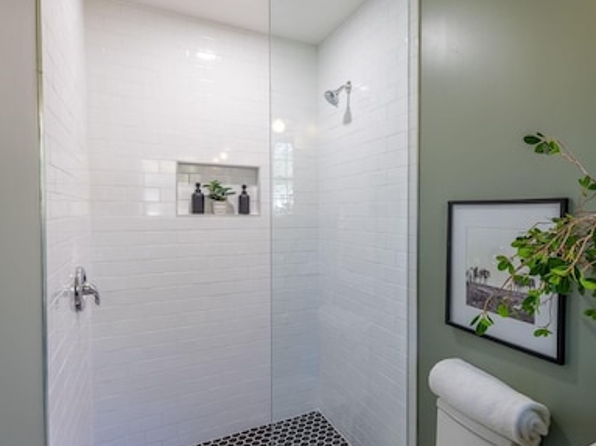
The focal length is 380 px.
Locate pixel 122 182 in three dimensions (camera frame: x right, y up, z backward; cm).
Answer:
(-97, 24, -248)

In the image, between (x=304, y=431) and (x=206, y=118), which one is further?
(x=206, y=118)

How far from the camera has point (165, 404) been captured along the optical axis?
255 cm

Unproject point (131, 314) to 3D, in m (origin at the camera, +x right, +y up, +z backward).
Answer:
(-0.93, -0.54, -2.50)

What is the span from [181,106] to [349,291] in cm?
155

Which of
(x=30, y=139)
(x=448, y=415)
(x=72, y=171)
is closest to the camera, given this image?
(x=30, y=139)

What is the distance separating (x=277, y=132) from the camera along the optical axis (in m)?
2.18

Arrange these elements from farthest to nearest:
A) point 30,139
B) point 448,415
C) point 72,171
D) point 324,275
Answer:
point 324,275, point 72,171, point 448,415, point 30,139

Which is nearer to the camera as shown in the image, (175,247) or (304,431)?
(304,431)

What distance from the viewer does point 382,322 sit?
200 centimetres

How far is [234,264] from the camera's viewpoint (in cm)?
268

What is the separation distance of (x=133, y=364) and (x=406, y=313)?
1.67 meters

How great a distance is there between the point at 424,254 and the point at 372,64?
108 centimetres

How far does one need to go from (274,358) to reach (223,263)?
2.48 ft

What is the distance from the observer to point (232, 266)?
2679mm

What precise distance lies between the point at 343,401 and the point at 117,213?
1718mm

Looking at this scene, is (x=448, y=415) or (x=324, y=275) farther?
(x=324, y=275)

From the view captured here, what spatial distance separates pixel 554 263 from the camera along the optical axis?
713 mm

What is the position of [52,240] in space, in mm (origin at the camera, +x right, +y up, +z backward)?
(-756, -55, -1416)

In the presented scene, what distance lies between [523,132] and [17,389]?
5.11 ft

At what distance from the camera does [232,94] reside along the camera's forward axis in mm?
2653

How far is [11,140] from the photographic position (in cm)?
96

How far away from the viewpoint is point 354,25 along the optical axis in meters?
2.17
